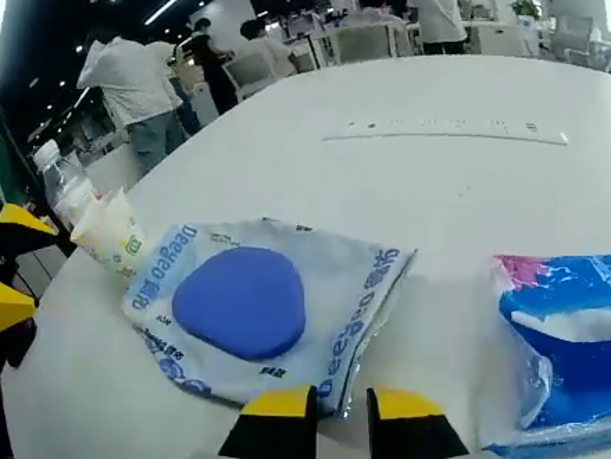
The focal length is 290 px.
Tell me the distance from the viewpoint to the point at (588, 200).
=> Approximately 14.6 cm
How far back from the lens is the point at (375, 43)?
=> Approximately 168.6 cm
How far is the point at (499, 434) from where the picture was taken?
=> Approximately 7.3 cm
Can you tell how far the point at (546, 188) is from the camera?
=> Approximately 17.2 cm
